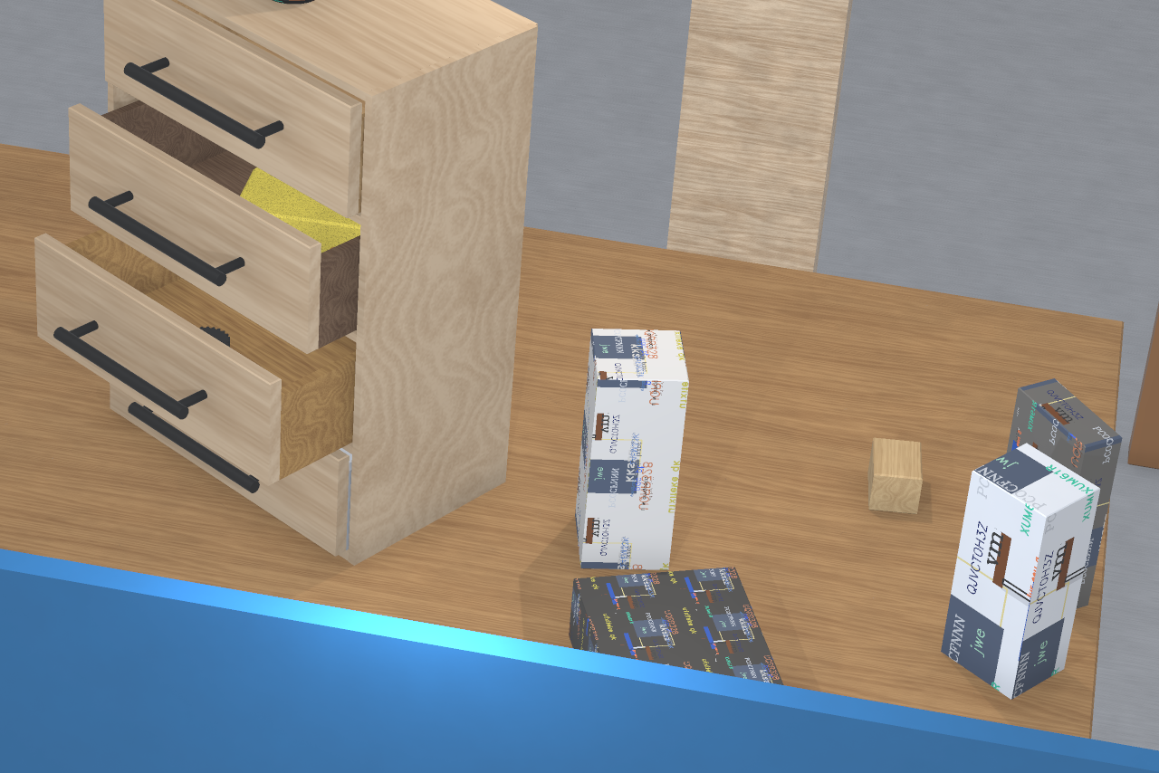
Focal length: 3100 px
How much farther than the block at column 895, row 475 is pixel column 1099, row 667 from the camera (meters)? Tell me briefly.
Roughly 1.37 m farther from the camera.
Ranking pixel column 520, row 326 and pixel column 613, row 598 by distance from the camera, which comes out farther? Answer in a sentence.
Pixel column 520, row 326 is the farther one.
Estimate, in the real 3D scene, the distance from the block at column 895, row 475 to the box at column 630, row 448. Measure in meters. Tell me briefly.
Around 0.27 m.
